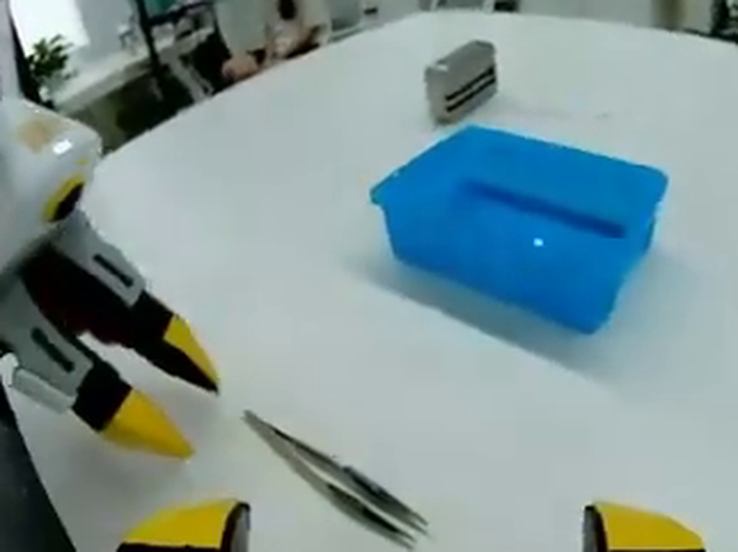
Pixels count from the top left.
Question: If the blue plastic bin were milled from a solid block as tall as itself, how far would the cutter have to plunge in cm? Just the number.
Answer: 5

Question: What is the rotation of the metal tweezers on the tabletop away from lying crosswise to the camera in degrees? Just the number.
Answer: 43

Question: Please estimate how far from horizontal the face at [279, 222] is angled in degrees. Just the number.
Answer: 0

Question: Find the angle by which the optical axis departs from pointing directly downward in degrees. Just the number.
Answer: 52

